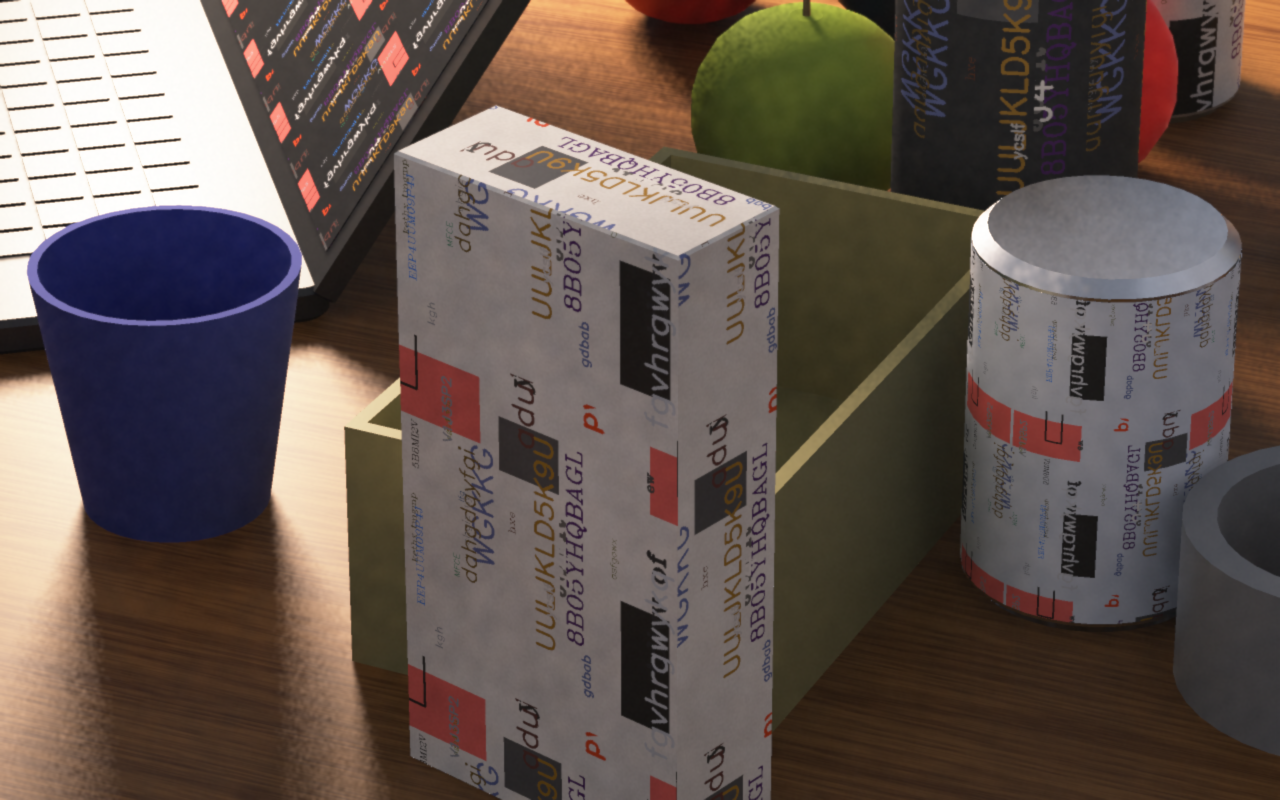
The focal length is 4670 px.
How far off is the cup at x=169, y=385 from whoever took this picture?
(A) 4.4 meters
(B) 2.0 meters
(C) 3.0 meters
(D) 1.3 meters
D

Say whether the box at x=585, y=467 is located less than 2 meters from the camera that shot this.
(A) No
(B) Yes
B

Is the can at x=1093, y=395 less than 2 meters out from the lens?
(A) No
(B) Yes
B

How far would I have to move to get from the can at x=1093, y=395 to the box at x=585, y=467 in a straight line?
(A) 0.3 meters
(B) 0.2 meters
B

Tell me how far it is between point x=715, y=665 and point x=276, y=541.
(A) 0.9 meters
(B) 1.7 meters
(C) 0.2 meters
(D) 0.4 meters
C

